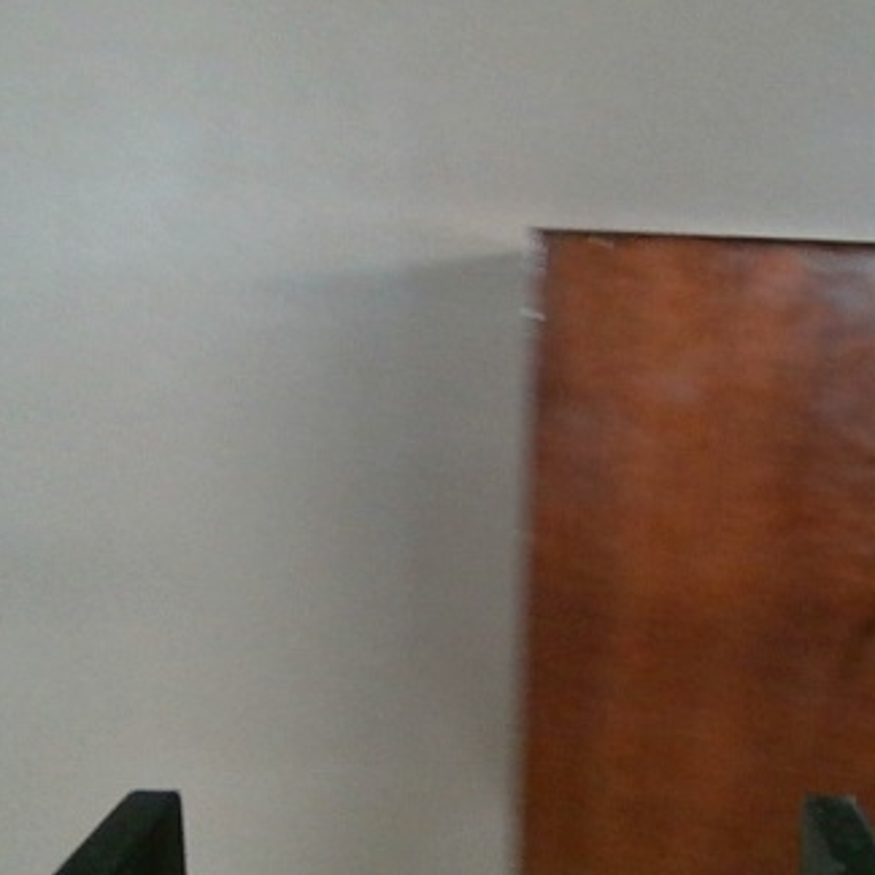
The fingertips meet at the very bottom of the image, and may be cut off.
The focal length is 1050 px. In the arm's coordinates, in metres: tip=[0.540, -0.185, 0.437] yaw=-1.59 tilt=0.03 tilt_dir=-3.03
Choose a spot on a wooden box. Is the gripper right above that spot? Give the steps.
Wooden box: pixel (854, 633)
Where the gripper would land: (527, 549)
Offset right in the image ~ 0.124 m
Offset up in the image ~ -0.036 m
Image right, in the arm's axes = (cos(yaw), sin(yaw)) = (cos(-1.59), sin(-1.59)) = (-0.019, -1.000)
Image up, in the arm's axes = (-sin(yaw), cos(yaw)) = (1.000, -0.019)
Move = offset right * image right + offset up * image up = 0.124 * (-0.019, -1.000) + (-0.036) * (1.000, -0.019) = (-0.038, -0.123) m
Target = tip + move = (0.540, -0.185) + (-0.038, -0.123) = (0.502, -0.308) m
Length of the move = sqrt((-0.038)**2 + (-0.123)**2) = 0.129 m
Lined up (within 0.02 m)? 0.129 >= 0.02, so no
